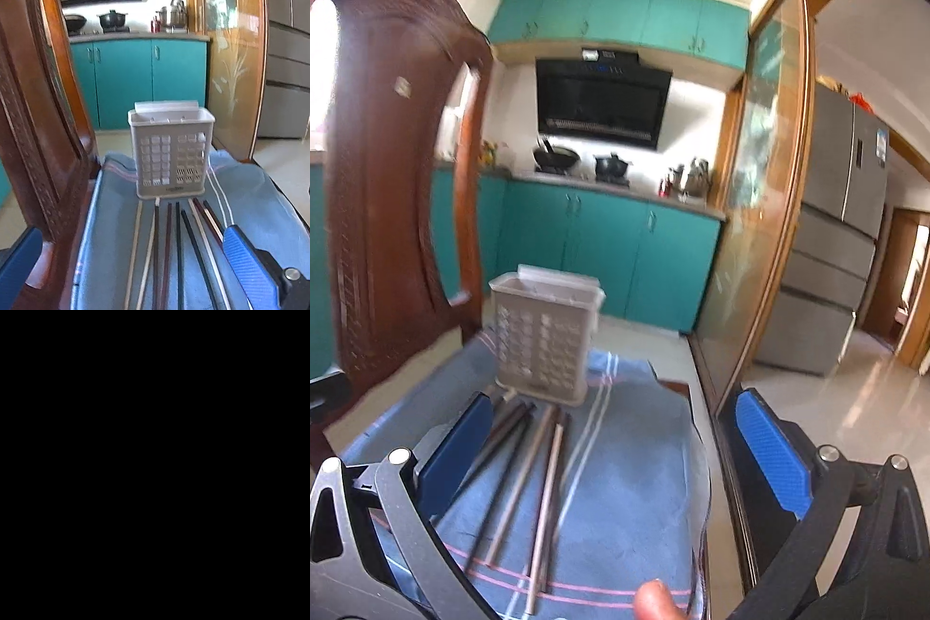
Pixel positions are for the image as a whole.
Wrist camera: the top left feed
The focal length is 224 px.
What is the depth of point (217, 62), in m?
1.367
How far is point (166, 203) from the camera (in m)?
0.415
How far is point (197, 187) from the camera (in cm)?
42.2
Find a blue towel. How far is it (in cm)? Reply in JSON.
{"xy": [261, 193], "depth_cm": 39.3}
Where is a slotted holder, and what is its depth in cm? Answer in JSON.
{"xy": [170, 156], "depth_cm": 38.3}
